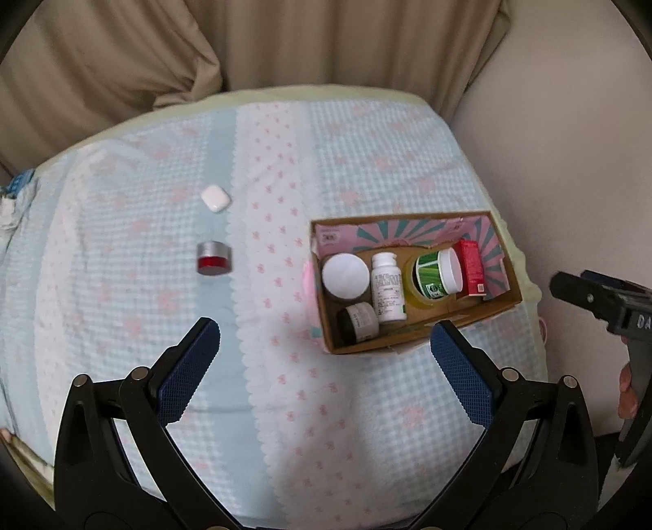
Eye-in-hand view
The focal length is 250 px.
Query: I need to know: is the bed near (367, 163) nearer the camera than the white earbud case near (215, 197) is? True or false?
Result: false
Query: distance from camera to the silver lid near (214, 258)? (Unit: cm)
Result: Looks like 36.1 cm.
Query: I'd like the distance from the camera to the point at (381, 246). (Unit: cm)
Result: That's 41.9 cm.
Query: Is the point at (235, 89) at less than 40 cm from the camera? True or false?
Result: false
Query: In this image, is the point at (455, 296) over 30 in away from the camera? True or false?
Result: false
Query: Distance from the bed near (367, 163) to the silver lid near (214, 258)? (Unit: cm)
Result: About 35.8 cm, straight-line.
